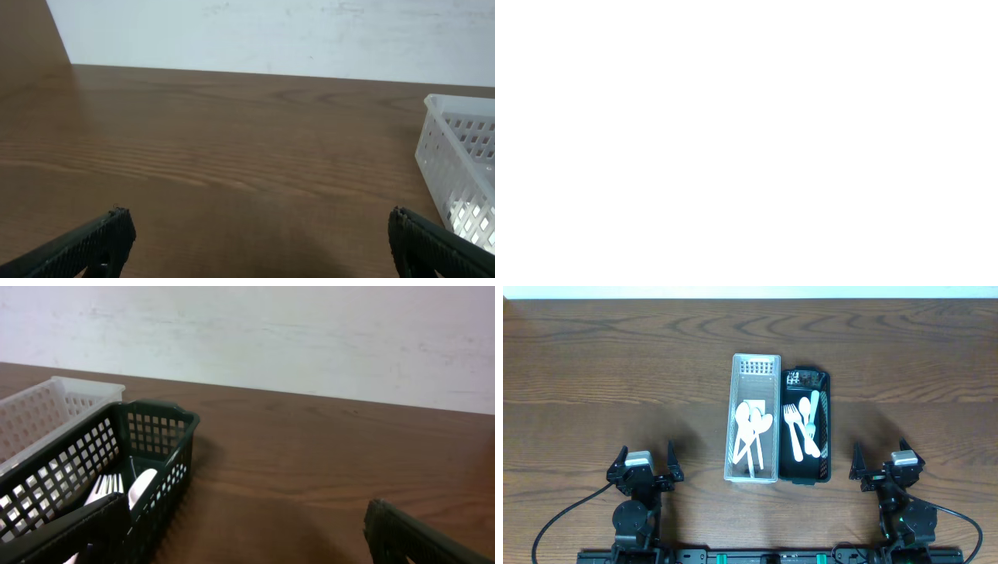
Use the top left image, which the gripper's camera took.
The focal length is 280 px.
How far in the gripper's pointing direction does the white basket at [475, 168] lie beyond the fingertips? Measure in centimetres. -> 12.7 centimetres
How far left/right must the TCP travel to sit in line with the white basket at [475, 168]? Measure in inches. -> Right by 7.5 inches
